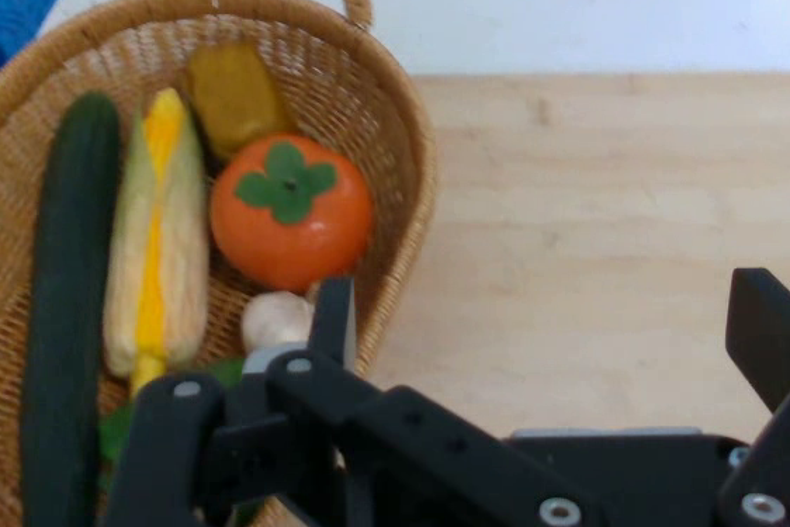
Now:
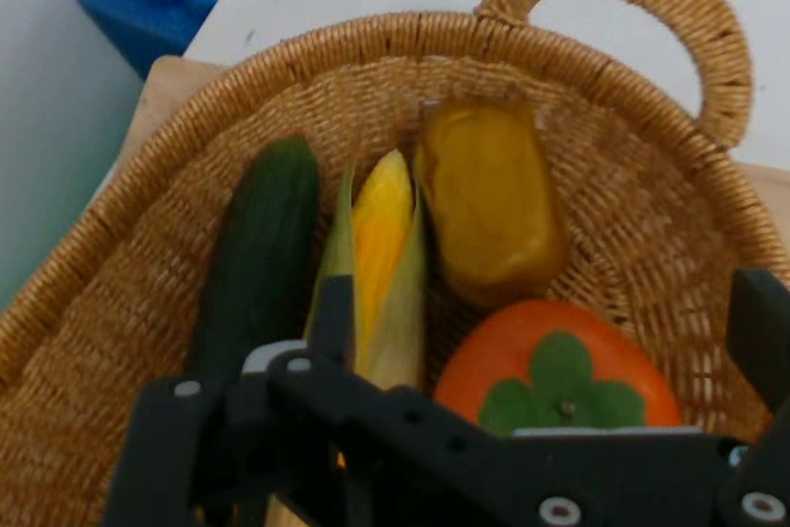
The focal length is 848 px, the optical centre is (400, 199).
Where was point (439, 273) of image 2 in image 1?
[209, 151]
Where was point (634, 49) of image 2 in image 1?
hidden
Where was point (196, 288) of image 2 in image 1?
[37, 202]
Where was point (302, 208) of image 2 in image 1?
[107, 128]
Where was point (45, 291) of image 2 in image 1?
out of view
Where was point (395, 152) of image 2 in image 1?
[169, 87]
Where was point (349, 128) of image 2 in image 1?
[135, 82]
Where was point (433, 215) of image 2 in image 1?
[197, 110]
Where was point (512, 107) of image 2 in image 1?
[241, 40]
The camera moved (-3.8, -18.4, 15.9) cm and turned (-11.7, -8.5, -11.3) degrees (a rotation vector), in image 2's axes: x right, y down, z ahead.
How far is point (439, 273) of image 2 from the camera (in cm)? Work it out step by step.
Match in image 1: (209, 151)
Lens distortion: small
With the camera's turn undone = (209, 151) rotated by (11.7, 8.5, 11.3) degrees = (363, -49)
Disparity in y = -49 - 273 = -322 px
Pixels from centre = -49 - 199 = -248 px
Depth = (focal length * move down - pixels from centre * move ahead) / disparity = (848 * (-18.4) - (-248) * 15.9) / (-322) = (-15603.2 - (-3943.2)) / (-322) = -11660 / (-322) = 36.2 cm
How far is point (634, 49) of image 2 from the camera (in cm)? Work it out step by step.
Match in image 1: hidden, so can't triangulate
Depth by eye: about 43.1 cm
